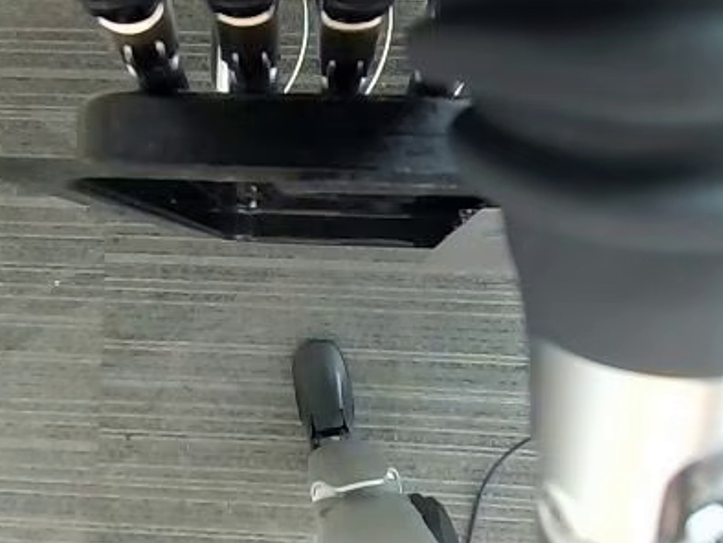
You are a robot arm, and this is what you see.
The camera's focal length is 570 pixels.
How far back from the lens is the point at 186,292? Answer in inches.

27.1

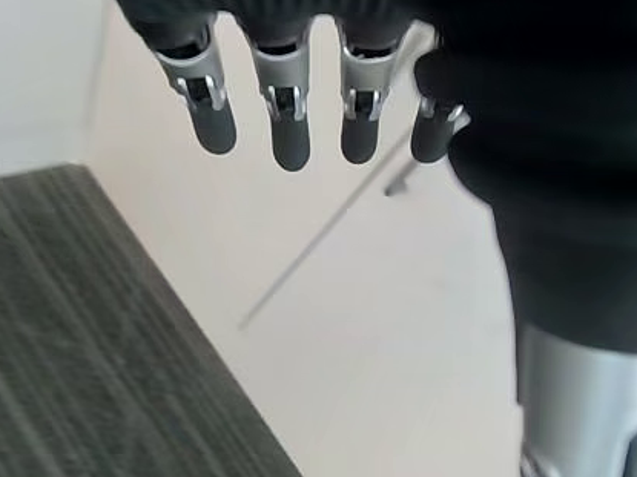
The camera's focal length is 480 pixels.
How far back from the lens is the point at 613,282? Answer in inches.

2.3

